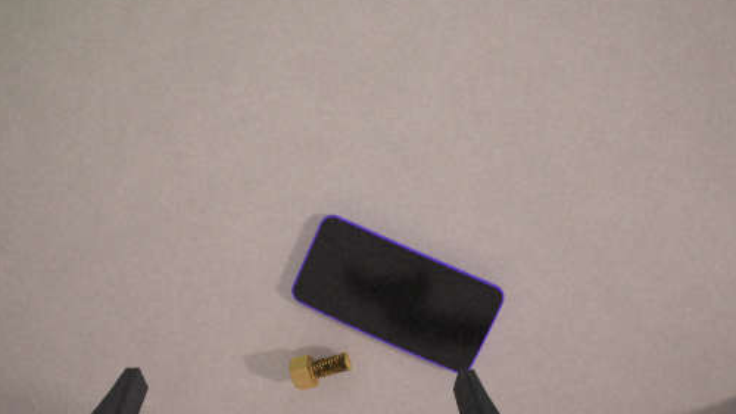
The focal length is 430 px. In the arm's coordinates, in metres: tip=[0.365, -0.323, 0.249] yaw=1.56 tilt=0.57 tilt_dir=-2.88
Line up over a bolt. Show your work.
Bolt: pixel (314, 369)
Spot straight below the gripper: (366, 285)
Offset right in the image ≈ -0.040 m
Offset up in the image ≈ -0.066 m
Image right, in the arm's axes = (cos(yaw), sin(yaw)) = (cos(1.56), sin(1.56)) = (0.011, 1.000)
Image up, in the arm's axes = (-sin(yaw), cos(yaw)) = (-1.000, 0.011)
Move = offset right · image right + offset up · image up = -0.040 · (0.011, 1.000) + (-0.066) · (-1.000, 0.011) = (0.066, -0.041) m
Goal = tip + move = (0.365, -0.323) + (0.066, -0.041) = (0.431, -0.364) m
Distance to move = √(0.066² + (-0.041)²) = 0.078 m
Lined up before the move (within 0.02 m)? 0.078 ≥ 0.02, so no
